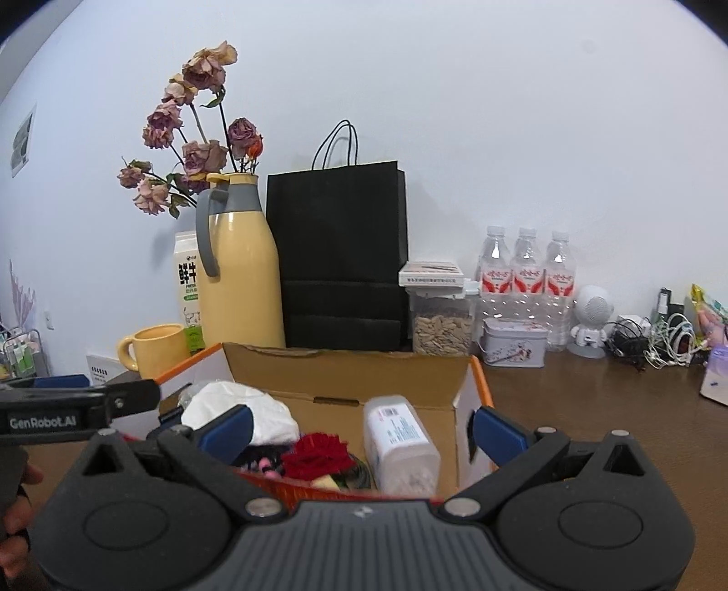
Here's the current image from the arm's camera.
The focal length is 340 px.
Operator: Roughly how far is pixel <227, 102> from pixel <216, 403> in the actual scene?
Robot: 74.1 centimeters
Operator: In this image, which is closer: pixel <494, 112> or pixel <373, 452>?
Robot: pixel <373, 452>
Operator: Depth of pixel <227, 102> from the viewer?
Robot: 63.8 centimeters
